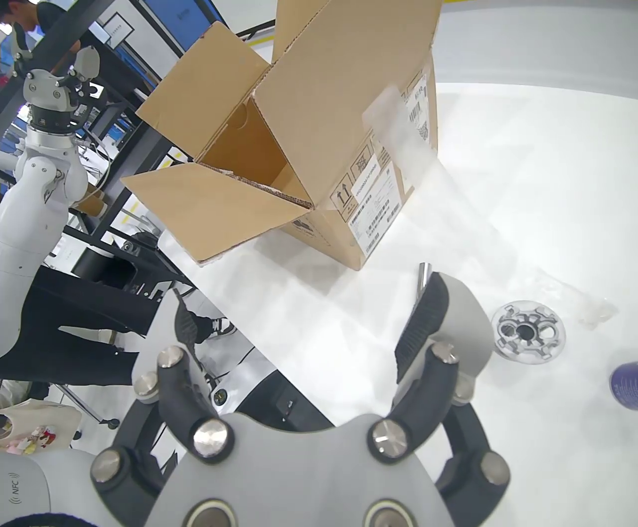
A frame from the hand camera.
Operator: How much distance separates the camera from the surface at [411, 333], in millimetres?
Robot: About 94 millimetres.
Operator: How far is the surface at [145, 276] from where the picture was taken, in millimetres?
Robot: About 1414 millimetres.
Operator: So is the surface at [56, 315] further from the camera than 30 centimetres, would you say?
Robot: Yes.
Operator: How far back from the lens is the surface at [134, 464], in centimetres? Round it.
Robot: About 6 centimetres.
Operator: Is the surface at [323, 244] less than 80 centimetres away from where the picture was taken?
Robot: Yes.
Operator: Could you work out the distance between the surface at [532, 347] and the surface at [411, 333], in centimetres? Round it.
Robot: About 19 centimetres.
